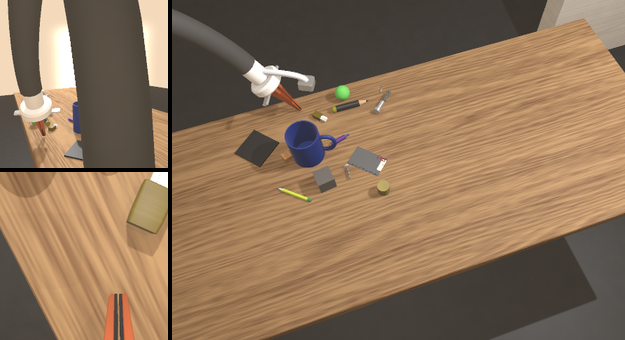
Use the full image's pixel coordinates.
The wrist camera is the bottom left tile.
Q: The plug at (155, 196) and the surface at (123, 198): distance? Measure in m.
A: 0.020 m
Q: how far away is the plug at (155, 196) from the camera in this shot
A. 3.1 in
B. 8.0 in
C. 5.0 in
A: A. 3.1 in
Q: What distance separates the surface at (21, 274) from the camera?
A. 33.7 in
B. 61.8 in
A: A. 33.7 in
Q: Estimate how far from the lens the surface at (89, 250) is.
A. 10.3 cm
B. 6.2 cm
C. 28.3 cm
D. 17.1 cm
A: A. 10.3 cm
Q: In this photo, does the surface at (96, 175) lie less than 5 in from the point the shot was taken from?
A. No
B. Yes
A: B. Yes
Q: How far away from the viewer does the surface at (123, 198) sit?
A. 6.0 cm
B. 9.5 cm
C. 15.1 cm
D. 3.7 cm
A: B. 9.5 cm
